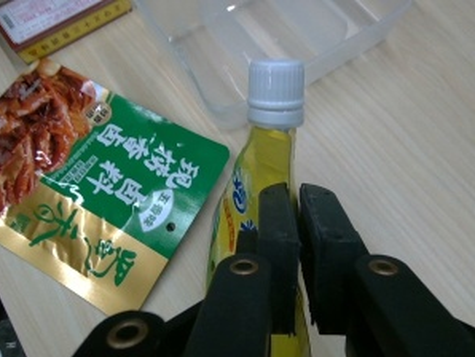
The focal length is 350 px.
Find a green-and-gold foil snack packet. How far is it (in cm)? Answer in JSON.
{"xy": [74, 174], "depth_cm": 29.2}
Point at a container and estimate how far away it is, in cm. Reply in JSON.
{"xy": [220, 34], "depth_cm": 35.5}
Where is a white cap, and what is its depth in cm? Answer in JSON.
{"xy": [274, 75], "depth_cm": 12.1}
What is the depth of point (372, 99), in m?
0.336
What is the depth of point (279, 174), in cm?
12.8
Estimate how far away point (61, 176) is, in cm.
29.1
